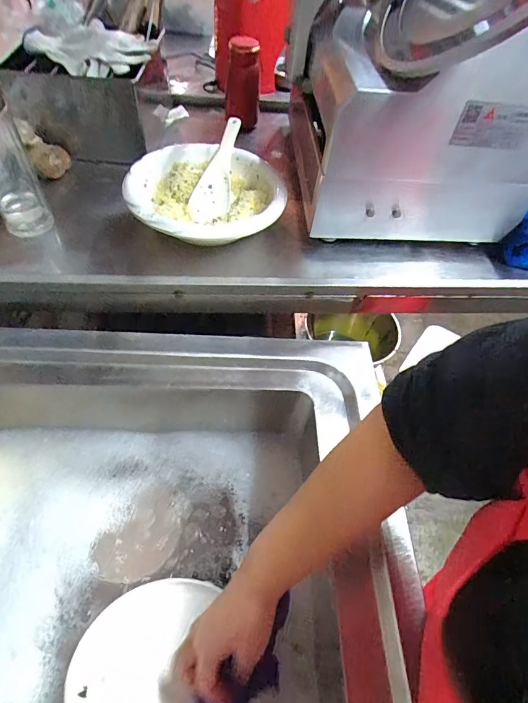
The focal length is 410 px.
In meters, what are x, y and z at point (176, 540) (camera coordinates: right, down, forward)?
(-0.124, 0.268, 0.575)

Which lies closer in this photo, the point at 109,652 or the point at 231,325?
the point at 109,652

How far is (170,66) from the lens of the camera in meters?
1.158

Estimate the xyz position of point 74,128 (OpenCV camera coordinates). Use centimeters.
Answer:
(-32.3, -38.1, 69.3)

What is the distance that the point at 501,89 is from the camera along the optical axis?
473 mm

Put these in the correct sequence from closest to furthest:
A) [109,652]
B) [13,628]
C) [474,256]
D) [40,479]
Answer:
[109,652]
[13,628]
[40,479]
[474,256]

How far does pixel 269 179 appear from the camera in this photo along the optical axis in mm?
656

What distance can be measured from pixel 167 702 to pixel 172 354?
384 millimetres

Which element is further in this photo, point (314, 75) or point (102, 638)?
point (314, 75)

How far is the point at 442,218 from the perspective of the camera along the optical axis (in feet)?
2.012

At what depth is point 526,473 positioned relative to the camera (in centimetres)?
24.2

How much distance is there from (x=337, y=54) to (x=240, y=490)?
64.7 centimetres

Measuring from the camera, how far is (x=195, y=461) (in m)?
0.637

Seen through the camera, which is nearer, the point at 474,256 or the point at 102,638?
the point at 102,638

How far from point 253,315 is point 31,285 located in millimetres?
300

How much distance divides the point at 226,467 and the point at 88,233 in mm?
445

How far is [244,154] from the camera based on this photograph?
0.670 m

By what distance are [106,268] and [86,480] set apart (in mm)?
338

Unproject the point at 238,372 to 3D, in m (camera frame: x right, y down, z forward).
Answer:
(-0.035, 0.029, 0.563)

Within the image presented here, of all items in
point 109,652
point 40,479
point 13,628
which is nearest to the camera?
point 109,652

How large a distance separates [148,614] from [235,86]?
894mm

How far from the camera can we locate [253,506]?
23.70 inches

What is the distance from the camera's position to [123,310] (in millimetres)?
583
